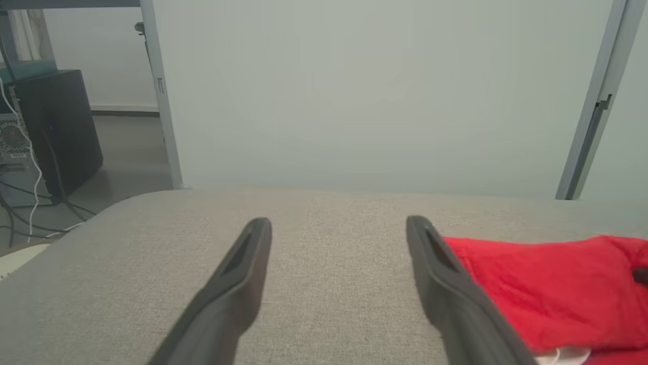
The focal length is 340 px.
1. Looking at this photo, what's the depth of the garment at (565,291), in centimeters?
25 centimeters
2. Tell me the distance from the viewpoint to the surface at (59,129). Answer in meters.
1.32 meters
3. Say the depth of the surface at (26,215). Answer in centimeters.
131 centimeters
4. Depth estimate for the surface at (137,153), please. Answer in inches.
90 inches
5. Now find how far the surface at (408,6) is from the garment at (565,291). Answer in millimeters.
651 millimeters
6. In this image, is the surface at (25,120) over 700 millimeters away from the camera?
yes
